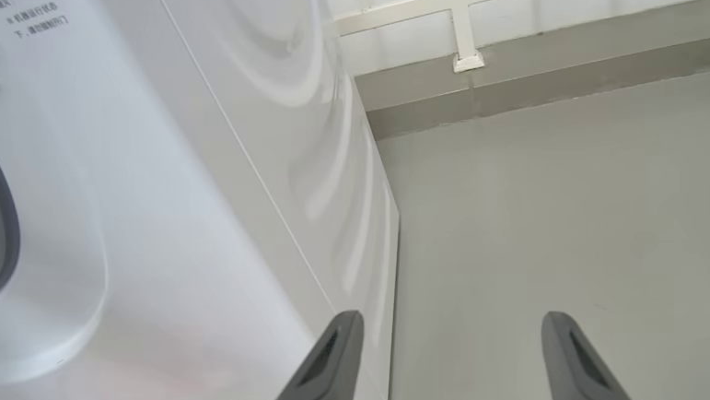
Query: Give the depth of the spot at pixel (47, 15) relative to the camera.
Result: 243 mm
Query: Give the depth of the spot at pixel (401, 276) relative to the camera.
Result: 690 mm
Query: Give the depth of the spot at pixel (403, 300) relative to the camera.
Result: 648 mm
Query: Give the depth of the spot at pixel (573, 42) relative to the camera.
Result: 1026 mm
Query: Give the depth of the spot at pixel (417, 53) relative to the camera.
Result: 1119 mm
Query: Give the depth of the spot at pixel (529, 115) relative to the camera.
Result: 948 mm
